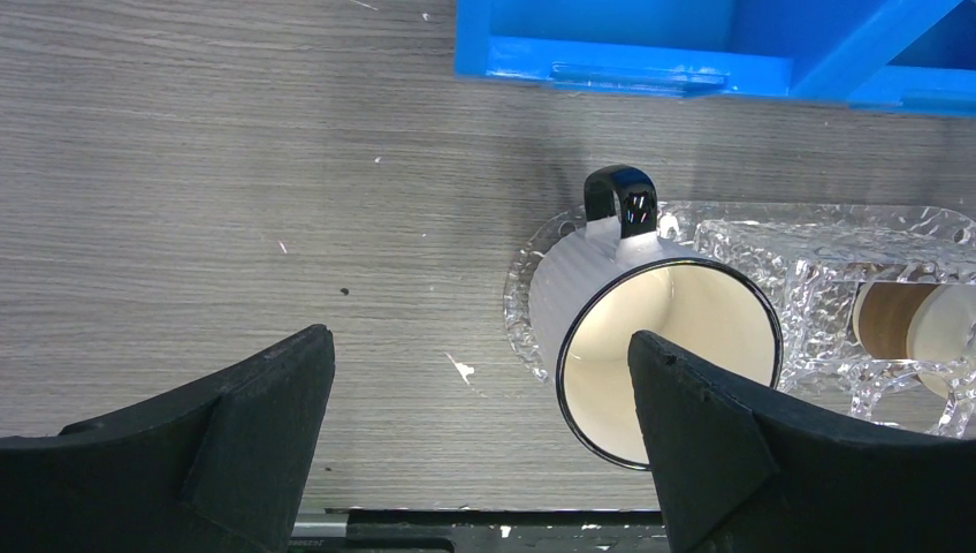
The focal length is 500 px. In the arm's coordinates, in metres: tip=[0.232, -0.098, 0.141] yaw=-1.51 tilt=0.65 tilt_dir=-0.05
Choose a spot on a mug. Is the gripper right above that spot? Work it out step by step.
Mug: at (591, 281)
Where the gripper would land: (463, 259)
Offset right in the image ≈ 0.046 m
Offset up in the image ≈ 0.007 m, after correcting for the viewing angle (in raw pixels, the point is below the landing spot)
Image right, in the arm's axes = (cos(yaw), sin(yaw)) = (cos(-1.51), sin(-1.51)) = (0.061, -0.998)
Image up, in the arm's axes = (-sin(yaw), cos(yaw)) = (0.998, 0.061)
Move = offset right · image right + offset up · image up = 0.046 · (0.061, -0.998) + 0.007 · (0.998, 0.061) = (0.010, -0.045) m
Target = tip + move = (0.232, -0.098) + (0.010, -0.045) = (0.242, -0.143) m
Distance to move = √(0.010² + (-0.045)²) = 0.046 m
Lined up (within 0.02 m)? 0.046 ≥ 0.02, so no
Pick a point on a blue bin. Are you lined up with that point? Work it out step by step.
Blue bin: at (866, 52)
Where the gripper would land: (463, 259)
Offset right in the image ≈ 0.147 m
Offset up in the image ≈ 0.092 m
Image right, in the arm's axes = (cos(yaw), sin(yaw)) = (cos(-1.51), sin(-1.51)) = (0.061, -0.998)
Image up, in the arm's axes = (-sin(yaw), cos(yaw)) = (0.998, 0.061)
Move = offset right · image right + offset up · image up = 0.147 · (0.061, -0.998) + 0.092 · (0.998, 0.061) = (0.101, -0.141) m
Target = tip + move = (0.232, -0.098) + (0.101, -0.141) = (0.333, -0.239) m
Distance to move = √(0.101² + (-0.141)²) = 0.173 m
Lined up (within 0.02 m)? 0.173 ≥ 0.02, so no
